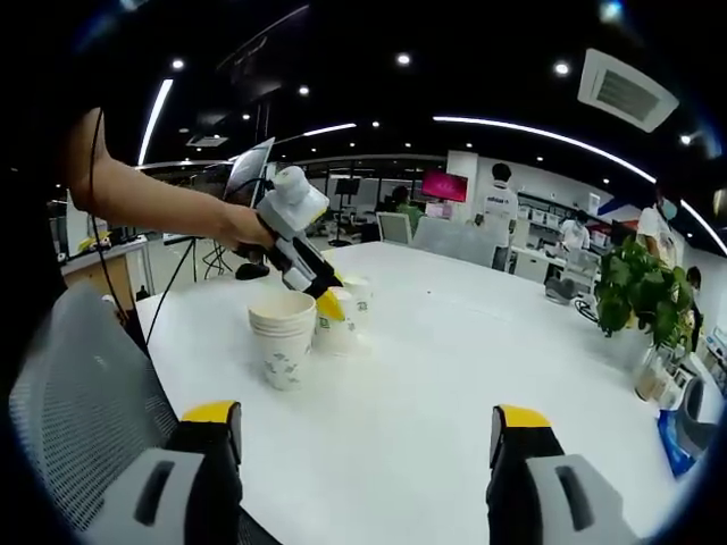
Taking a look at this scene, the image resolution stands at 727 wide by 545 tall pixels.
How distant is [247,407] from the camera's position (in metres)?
0.227

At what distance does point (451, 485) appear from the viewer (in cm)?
15.8

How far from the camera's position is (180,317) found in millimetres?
378

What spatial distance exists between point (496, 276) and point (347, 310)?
0.861 meters

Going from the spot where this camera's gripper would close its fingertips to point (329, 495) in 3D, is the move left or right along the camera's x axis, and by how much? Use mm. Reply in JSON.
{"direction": "left", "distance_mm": 40}

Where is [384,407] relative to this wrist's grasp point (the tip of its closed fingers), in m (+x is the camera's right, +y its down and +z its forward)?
(0.013, 0.079, 0.131)

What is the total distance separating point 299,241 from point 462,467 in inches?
13.74

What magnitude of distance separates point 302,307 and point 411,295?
0.387 meters

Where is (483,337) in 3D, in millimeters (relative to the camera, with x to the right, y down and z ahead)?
(239, 90, 431)

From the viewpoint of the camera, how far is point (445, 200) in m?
3.053

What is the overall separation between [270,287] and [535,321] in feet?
2.294

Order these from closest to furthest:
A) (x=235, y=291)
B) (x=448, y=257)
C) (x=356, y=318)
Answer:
(x=356, y=318)
(x=235, y=291)
(x=448, y=257)

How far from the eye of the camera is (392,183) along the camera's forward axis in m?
4.832

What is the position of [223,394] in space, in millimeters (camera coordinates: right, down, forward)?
(-170, 124, 236)

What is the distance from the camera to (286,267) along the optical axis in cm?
28.5

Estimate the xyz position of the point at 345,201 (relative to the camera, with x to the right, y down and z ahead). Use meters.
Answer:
(-0.374, -1.931, 4.799)

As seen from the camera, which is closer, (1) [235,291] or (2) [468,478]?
(2) [468,478]

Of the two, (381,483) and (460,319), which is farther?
(460,319)

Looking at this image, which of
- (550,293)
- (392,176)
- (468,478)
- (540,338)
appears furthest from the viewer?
(392,176)

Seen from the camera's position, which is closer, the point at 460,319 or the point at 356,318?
the point at 356,318

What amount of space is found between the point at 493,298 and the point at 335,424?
24.47 inches

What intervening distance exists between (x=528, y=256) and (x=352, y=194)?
334.8cm

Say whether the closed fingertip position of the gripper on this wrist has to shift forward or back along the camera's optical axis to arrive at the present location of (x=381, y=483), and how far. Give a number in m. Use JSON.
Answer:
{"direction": "forward", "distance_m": 0.036}

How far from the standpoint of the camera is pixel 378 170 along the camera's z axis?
4.793 meters

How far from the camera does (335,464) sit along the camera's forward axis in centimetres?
18.0

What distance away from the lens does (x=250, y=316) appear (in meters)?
0.231

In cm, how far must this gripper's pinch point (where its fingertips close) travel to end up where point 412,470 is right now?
12.8
